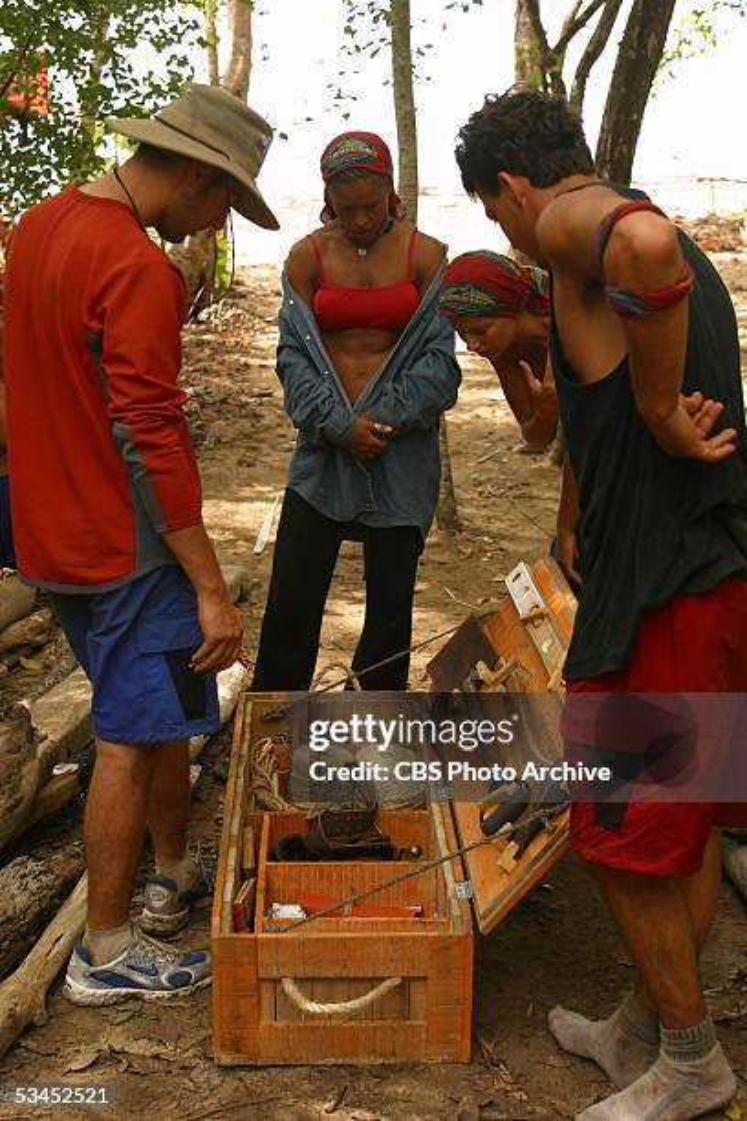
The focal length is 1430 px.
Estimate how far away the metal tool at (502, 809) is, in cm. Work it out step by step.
Opposite edges: (480, 825), (530, 794)
True span across the line of sight ≈ 14.5 cm
Apparent span = √((530 - 480)² + (825 - 794)²) = 59 px
Depth = focal length · true span / apparent span = 1430 · 14.5 / 59 = 351.4 cm
